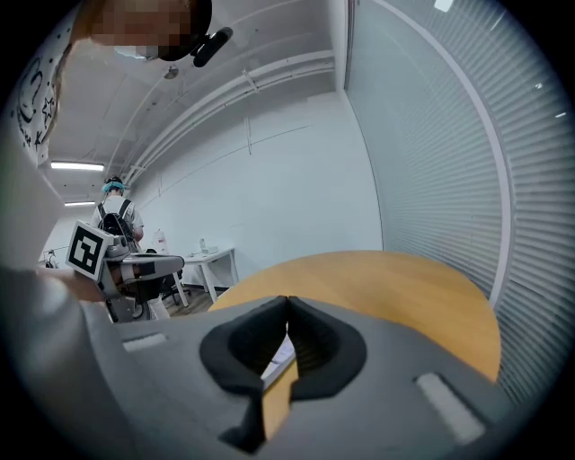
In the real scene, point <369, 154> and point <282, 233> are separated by 1.35 meters, point to point.
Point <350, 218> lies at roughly 1.54 meters from the camera.
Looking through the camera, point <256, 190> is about 1.80 meters away.
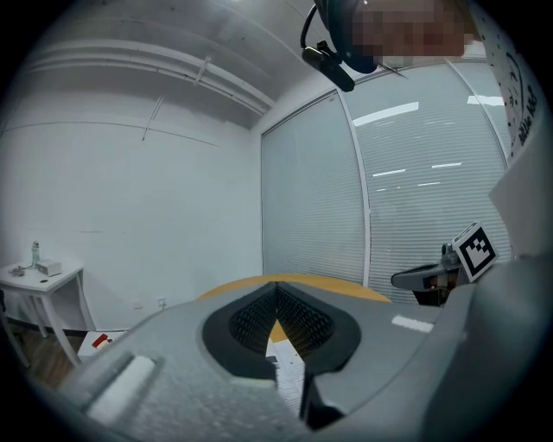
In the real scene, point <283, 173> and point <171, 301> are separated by 1.85 meters, point to point.
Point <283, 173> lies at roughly 1.37 meters from the camera.
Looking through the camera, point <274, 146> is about 1.50 meters away.
